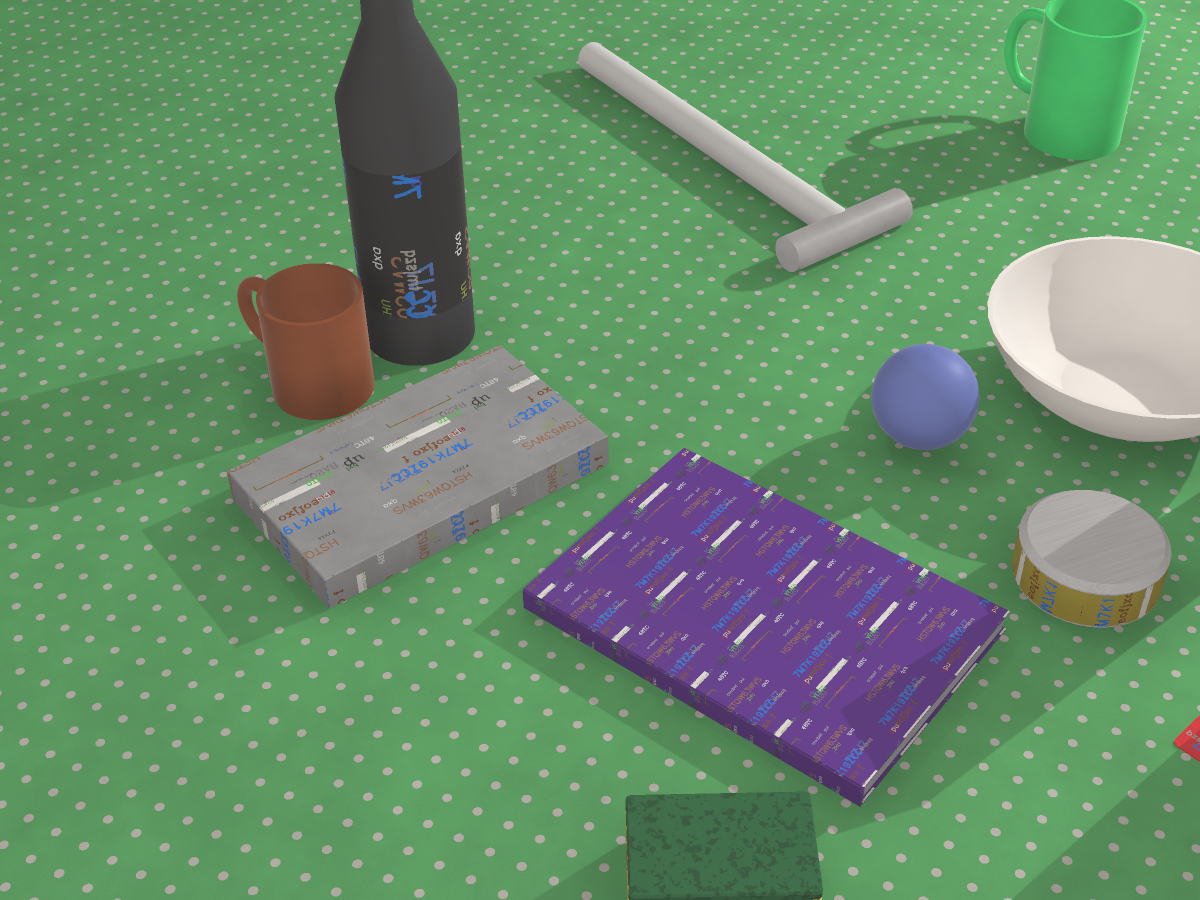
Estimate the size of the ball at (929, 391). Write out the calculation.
Real span ≈ 6.5 cm
Endpoints: (887, 434), (962, 359)
Span in pixels = √((962 - 887)² + (434 - 359)²) = 106 px
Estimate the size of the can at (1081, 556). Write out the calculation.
Real span ≈ 8.3 cm
Endpoints: (1016, 540), (1165, 577)
Span in pixels = √((1165 - 1016)² + (577 - 540)²) = 154 px
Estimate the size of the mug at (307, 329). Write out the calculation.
Real span ≈ 10.2 cm
Endpoints: (293, 266), (329, 418)
Span in pixels = √((329 - 293)² + (418 - 266)²) = 156 px
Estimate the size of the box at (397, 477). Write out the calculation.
Real span ≈ 20.6 cm
Endpoints: (272, 542), (558, 394)
Span in pixels = √((558 - 272)² + (542 - 394)²) = 322 px
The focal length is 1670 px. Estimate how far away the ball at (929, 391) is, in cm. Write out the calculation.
Depth = focal length · real span / span in pixels = 1670 · 6.5 / 106 = 102.4 cm
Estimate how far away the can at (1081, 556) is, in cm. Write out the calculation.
Depth = focal length · real span / span in pixels = 1670 · 8.3 / 154 = 90.0 cm
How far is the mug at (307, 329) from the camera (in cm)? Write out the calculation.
Depth = focal length · real span / span in pixels = 1670 · 10.2 / 156 = 109.2 cm
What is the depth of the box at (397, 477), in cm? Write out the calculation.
Depth = focal length · real span / span in pixels = 1670 · 20.6 / 322 = 106.8 cm
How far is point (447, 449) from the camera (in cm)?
103.1
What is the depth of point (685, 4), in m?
1.53
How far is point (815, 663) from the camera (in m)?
0.91
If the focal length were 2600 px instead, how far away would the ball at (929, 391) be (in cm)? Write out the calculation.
Depth = focal length · real span / span in pixels = 2600 · 6.5 / 106 = 159.4 cm
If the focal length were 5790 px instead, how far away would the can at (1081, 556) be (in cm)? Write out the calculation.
Depth = focal length · real span / span in pixels = 5790 · 8.3 / 154 = 312.1 cm
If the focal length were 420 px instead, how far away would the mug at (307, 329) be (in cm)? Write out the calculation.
Depth = focal length · real span / span in pixels = 420 · 10.2 / 156 = 27.5 cm
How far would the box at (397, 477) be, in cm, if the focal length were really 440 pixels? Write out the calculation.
Depth = focal length · real span / span in pixels = 440 · 20.6 / 322 = 28.1 cm
